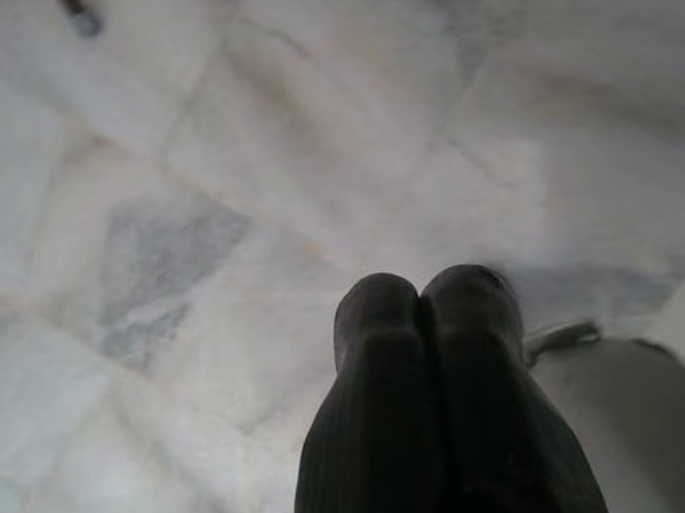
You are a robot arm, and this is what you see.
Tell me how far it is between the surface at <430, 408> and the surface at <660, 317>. About 0.619 m.
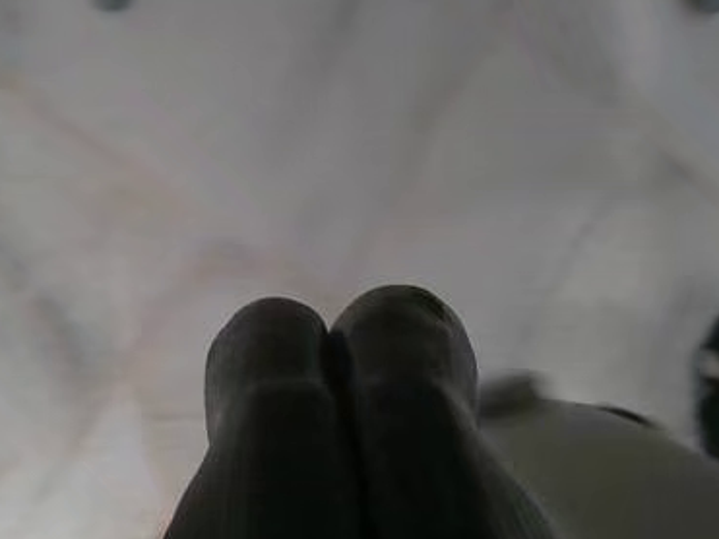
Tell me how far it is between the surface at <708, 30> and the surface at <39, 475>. About 0.621 m.
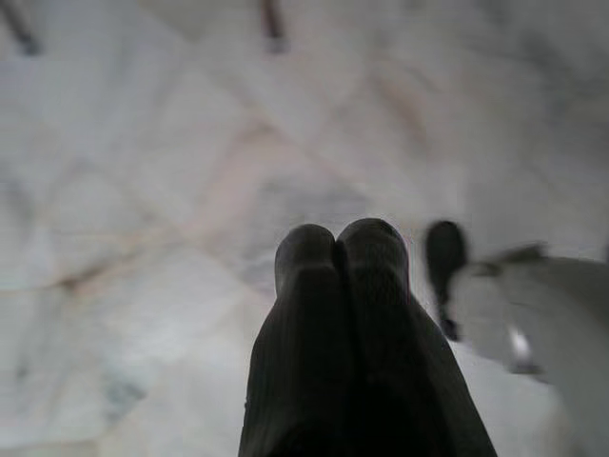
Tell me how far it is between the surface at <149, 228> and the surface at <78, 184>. About 0.188 m.
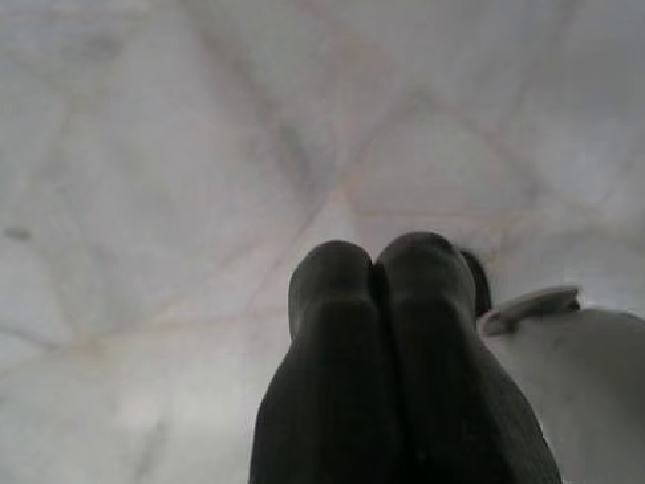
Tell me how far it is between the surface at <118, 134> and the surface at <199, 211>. About 0.132 m.
